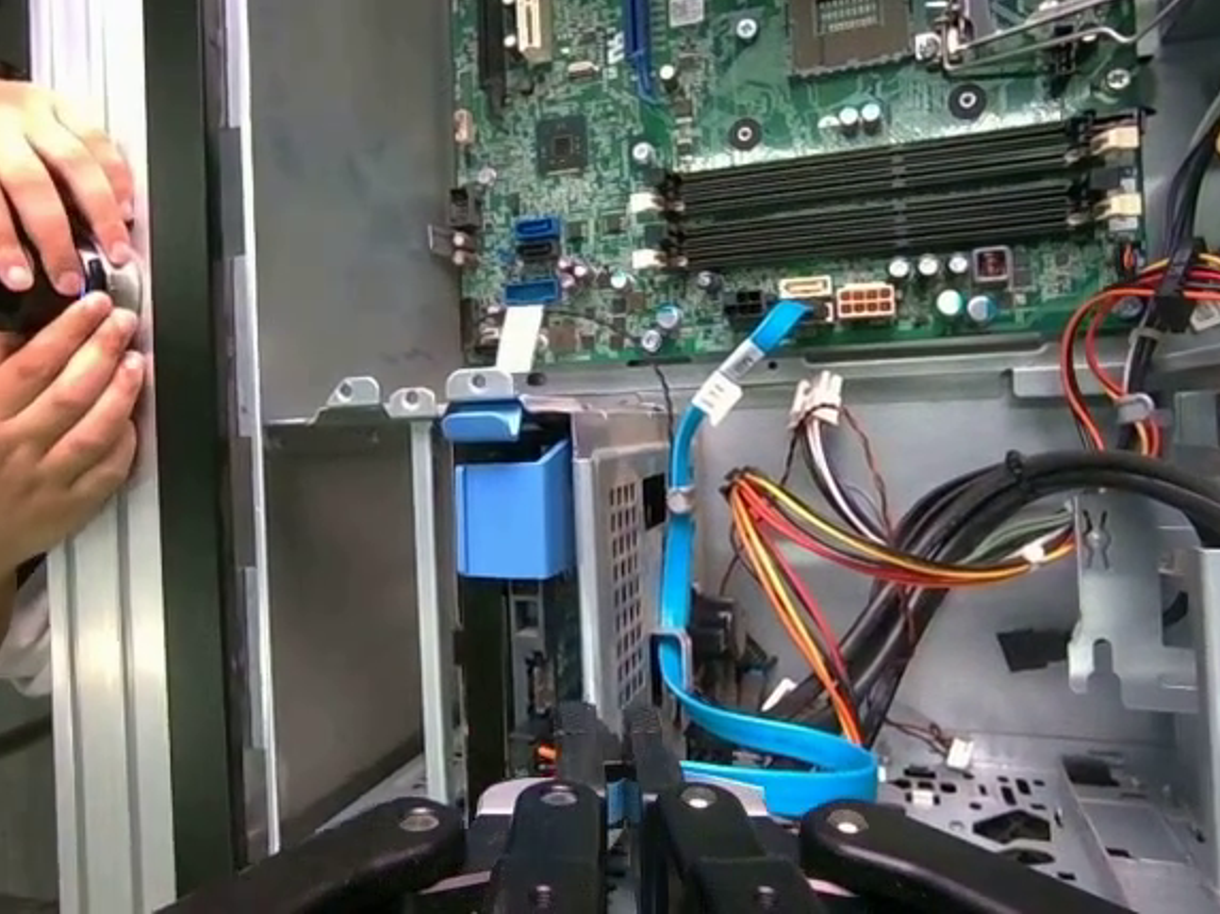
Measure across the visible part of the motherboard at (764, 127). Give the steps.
True size ≈ 24.0 cm
Edges: (454, 127), (1138, 127)
Size in the image = 1138 - 454 = 684 px
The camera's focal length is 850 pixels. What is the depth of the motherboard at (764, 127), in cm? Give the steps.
Depth = focal length · true size / size in the image = 850 · 24.0 / 684 = 29.8 cm
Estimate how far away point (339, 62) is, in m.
0.288
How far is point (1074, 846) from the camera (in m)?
0.240
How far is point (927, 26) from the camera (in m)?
0.288
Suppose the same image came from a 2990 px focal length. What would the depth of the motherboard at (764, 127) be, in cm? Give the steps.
Depth = focal length · true size / size in the image = 2990 · 24.0 / 684 = 104.9 cm
